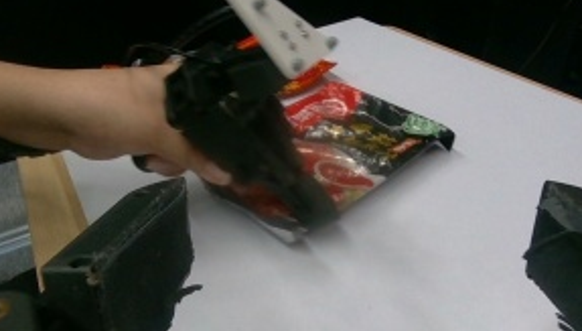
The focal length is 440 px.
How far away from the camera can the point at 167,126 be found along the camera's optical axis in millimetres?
283

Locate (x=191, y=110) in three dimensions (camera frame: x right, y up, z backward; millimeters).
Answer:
(-56, 31, -256)

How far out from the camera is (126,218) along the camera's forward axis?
78mm

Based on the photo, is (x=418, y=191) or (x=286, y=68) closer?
(x=286, y=68)

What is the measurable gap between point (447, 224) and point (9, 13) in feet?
3.727

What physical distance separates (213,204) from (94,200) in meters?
0.108

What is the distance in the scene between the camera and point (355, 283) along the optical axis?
0.297m

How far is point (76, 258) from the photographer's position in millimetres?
66

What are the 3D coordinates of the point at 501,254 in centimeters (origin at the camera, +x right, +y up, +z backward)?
(15.2, -6.4, -30.7)

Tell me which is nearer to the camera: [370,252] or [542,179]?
[370,252]

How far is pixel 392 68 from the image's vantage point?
582 millimetres

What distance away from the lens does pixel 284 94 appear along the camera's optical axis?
1.710 feet

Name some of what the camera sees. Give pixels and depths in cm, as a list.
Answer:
- packet (364, 141): 40.5 cm

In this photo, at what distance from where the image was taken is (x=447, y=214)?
34.6 centimetres

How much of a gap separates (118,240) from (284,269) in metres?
0.252

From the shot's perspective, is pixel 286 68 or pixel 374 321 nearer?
pixel 286 68

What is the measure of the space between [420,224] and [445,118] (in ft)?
0.567

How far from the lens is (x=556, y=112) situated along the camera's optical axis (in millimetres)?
460
